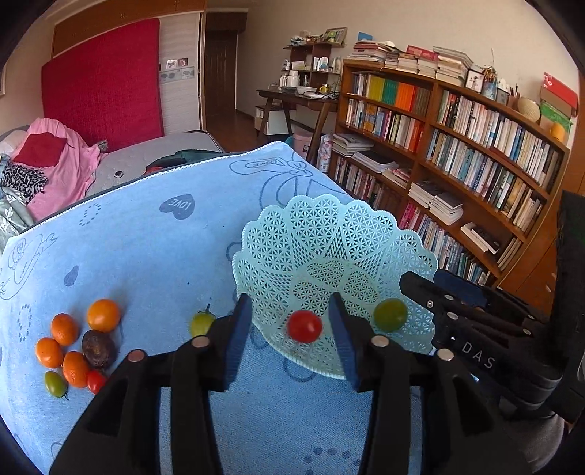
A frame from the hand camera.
If the red tomato seen at [303, 325] were shoved straight toward the green tomato seen at [391, 314], which way would it slide in the camera's view, right or left?
=> right
If the two vertical halves of the frame changed places, would the part of the blue cloth seen at [153, 244] be found to the left of the centre line?
=> no
To widen the gap between the green tomato seen at [391, 314] and the red tomato seen at [303, 325], which way in the picture should the green tomato seen at [391, 314] be slid, left or right?
=> right
A person stands in front of the camera, facing it. Which of their hands, right or left, is farther from the blue cloth seen at [153, 244]?
=> left
